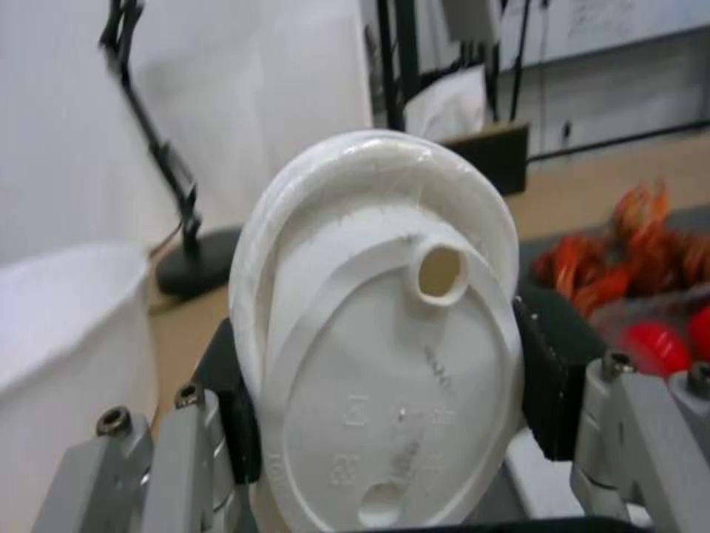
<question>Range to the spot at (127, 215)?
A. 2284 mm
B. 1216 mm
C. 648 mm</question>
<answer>C</answer>
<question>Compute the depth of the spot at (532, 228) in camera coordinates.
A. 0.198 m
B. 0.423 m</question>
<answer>B</answer>
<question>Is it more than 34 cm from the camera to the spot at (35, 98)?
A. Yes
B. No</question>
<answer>A</answer>
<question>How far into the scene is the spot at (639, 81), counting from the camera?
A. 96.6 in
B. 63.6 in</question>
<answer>A</answer>
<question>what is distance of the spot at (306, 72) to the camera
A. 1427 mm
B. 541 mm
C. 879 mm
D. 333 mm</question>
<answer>B</answer>
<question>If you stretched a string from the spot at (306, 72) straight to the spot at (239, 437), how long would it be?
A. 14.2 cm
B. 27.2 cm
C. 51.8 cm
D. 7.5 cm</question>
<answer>C</answer>
